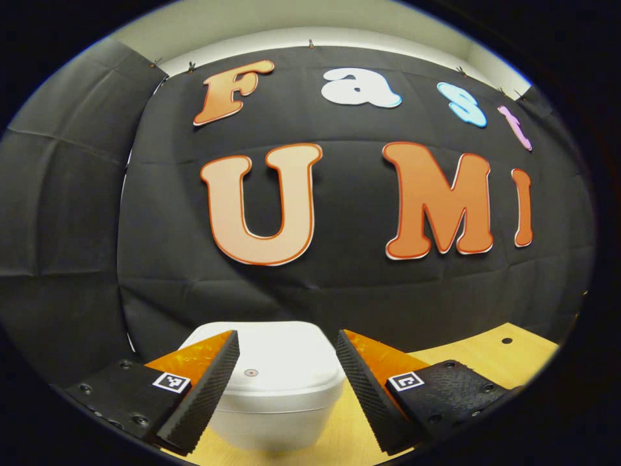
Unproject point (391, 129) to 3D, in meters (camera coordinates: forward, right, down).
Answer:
(0.456, 0.221, -0.307)

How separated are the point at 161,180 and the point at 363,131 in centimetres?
60.7

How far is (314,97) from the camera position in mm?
466

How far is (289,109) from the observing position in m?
0.472

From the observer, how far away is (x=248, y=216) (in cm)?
48.1

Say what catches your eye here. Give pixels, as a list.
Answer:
- closed bin (266, 382)

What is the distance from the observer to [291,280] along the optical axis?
491mm

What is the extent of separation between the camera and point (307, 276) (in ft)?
1.601

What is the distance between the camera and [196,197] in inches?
19.51

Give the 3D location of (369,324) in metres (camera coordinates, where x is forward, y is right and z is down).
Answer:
(0.496, 0.167, 0.278)

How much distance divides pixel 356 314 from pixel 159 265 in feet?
1.908

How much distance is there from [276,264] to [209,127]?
0.496 meters

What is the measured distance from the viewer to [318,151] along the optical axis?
458 millimetres

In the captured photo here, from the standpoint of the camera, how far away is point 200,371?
0.073 m

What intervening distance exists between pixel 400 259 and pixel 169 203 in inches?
25.83
